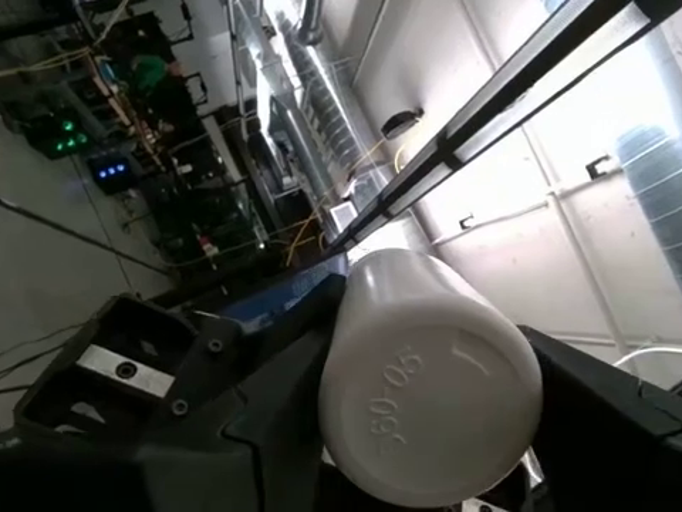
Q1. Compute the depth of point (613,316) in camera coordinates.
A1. About 258.7cm.

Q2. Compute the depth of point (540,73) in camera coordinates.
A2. About 134.5cm.

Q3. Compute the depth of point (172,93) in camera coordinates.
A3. About 503.9cm.

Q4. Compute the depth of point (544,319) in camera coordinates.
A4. About 322.7cm.

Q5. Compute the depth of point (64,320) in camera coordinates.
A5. About 325.4cm.

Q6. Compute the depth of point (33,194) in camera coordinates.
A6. About 370.9cm.

